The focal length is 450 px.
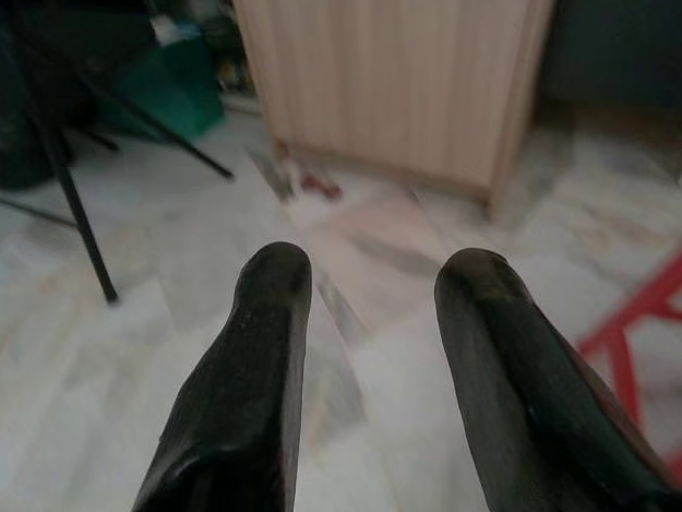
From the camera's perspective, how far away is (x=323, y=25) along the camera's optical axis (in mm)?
825

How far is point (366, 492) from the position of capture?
0.644m

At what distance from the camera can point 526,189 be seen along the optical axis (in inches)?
40.57

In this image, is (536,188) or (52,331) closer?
(52,331)

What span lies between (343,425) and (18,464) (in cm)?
55.1

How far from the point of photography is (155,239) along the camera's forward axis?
1.030 meters

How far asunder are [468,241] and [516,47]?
15.36 inches

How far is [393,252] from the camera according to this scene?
3.087 feet

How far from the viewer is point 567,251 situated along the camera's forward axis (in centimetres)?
90.1

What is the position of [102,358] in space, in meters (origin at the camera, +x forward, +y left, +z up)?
(0.843, 0.458, -0.197)

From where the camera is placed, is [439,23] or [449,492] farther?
[439,23]

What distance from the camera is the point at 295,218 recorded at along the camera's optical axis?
1032 millimetres

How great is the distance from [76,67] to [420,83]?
62.2cm

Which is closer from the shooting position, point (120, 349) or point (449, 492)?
point (449, 492)

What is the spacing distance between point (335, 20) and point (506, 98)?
0.343 metres

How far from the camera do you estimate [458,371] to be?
0.307 ft

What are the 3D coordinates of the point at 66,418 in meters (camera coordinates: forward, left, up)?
(0.781, 0.488, -0.289)
